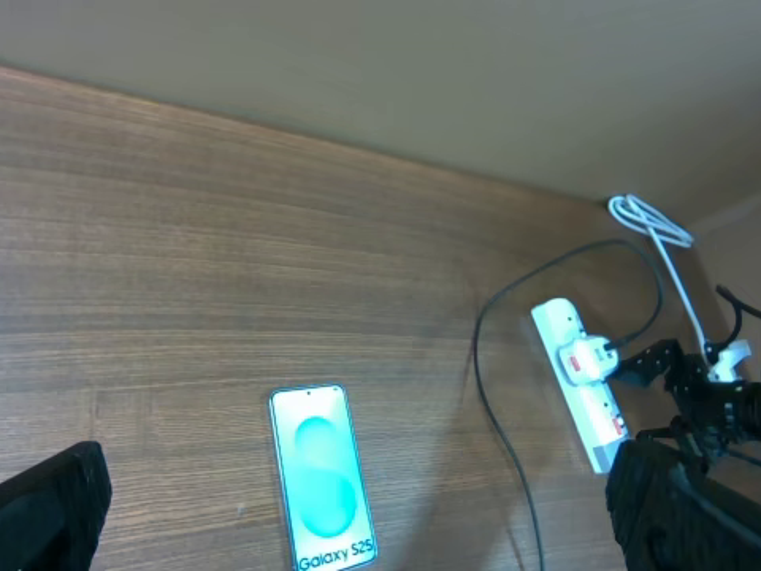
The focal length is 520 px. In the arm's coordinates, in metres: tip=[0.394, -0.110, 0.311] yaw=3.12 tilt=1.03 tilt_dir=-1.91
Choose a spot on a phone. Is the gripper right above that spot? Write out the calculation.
Phone: pixel (332, 530)
Where the gripper would land: (138, 533)
Offset right in the picture ≈ 0.144 m
Offset up in the picture ≈ 0.008 m
Picture right, in the arm's axes = (cos(yaw), sin(yaw)) = (cos(3.12), sin(3.12)) = (-1.000, 0.022)
Picture up, in the arm's axes = (-sin(yaw), cos(yaw)) = (-0.022, -1.000)
Move = offset right · picture right + offset up · picture up = 0.144 · (-1.000, 0.022) + 0.008 · (-0.022, -1.000) = (-0.144, -0.005) m
New position = tip + move = (0.394, -0.110) + (-0.144, -0.005) = (0.250, -0.115) m
Length of the move = √((-0.144)² + (-0.005)²) = 0.144 m
Lined up (within 0.02 m)? 0.144 ≥ 0.02, so no
